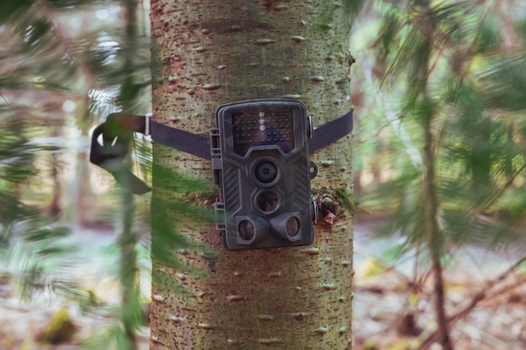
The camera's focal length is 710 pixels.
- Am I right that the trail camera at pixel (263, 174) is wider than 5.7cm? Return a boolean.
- True
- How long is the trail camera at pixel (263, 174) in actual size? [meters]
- 0.140m.
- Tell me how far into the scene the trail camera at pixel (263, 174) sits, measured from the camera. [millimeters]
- 681mm.
